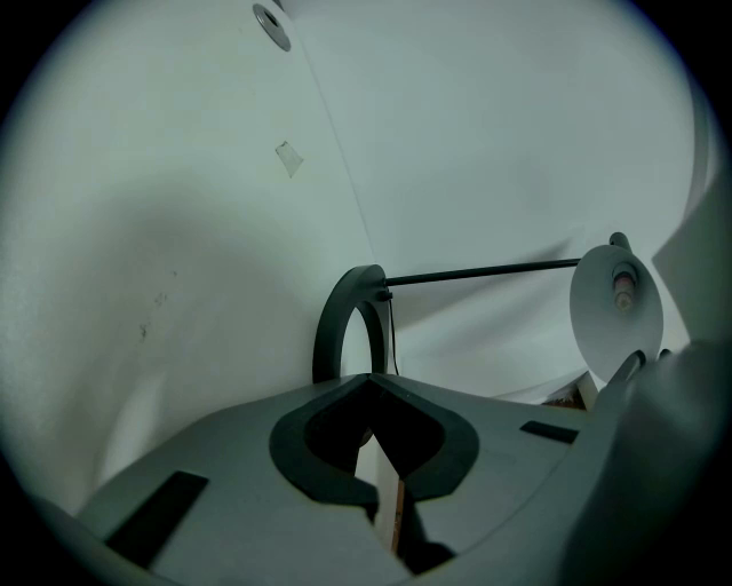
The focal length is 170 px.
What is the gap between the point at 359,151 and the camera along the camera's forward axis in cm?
18.7

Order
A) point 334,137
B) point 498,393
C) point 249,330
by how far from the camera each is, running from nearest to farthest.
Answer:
point 249,330 < point 334,137 < point 498,393

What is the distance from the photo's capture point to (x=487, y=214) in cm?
21.8

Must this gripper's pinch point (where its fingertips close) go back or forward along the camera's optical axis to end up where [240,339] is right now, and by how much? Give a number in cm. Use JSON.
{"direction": "back", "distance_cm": 5.5}

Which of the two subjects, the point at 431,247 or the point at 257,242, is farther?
the point at 431,247

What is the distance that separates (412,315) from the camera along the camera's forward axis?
360mm

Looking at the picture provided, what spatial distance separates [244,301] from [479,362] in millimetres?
524

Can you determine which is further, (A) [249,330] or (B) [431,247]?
(B) [431,247]

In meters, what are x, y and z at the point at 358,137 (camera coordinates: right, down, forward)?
(-0.008, -0.194, 0.175)

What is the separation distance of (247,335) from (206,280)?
0.084 feet

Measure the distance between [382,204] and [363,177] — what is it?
45 mm

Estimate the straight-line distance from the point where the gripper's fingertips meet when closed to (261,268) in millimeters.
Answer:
93

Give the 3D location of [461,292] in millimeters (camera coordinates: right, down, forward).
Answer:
(187, 1, 311)

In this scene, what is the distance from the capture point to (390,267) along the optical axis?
294mm

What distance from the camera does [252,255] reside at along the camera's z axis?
0.209ft

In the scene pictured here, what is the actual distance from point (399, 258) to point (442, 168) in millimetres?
148

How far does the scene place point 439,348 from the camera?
0.43 metres

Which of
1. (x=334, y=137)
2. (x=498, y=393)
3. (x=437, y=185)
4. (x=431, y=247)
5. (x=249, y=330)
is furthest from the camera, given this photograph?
(x=498, y=393)

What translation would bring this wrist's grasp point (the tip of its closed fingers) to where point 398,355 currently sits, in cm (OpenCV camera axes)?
(8.5, 12.4, 35.0)

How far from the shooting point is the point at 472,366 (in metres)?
0.40

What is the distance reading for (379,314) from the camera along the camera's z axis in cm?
17.8

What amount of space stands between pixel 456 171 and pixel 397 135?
3.57 inches

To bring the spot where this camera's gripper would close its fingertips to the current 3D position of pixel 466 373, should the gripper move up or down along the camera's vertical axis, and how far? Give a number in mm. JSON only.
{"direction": "down", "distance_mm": 161}

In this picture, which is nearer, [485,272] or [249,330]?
[249,330]

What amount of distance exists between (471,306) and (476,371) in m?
0.20

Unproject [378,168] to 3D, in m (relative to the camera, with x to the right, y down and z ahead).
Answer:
(0.017, -0.162, 0.200)

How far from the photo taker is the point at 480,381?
362 millimetres
